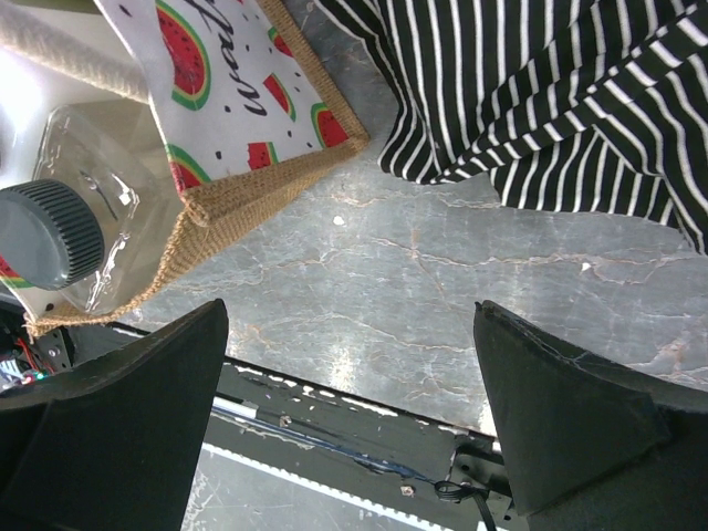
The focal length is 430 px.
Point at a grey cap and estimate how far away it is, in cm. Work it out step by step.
Position in the image: (52, 246)
Opposite edges: (52, 180), (52, 289)
Span in the image = 289 − 180 = 109 px
Physical span ≈ 3.5 cm
Depth = focal length × physical span / span in the image = 430 × 3.5 / 109 = 13.8 cm
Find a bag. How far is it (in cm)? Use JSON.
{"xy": [251, 137], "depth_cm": 18.4}
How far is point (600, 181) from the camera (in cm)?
23.0
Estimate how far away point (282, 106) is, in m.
0.217
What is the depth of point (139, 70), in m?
0.128
